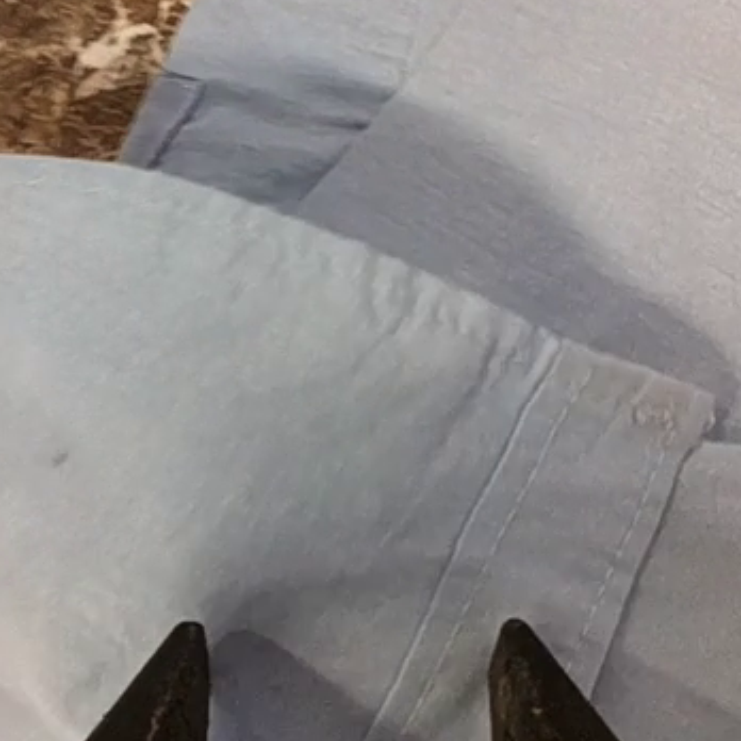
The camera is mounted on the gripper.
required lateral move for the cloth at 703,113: Right.
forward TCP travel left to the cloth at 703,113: 2 inches.
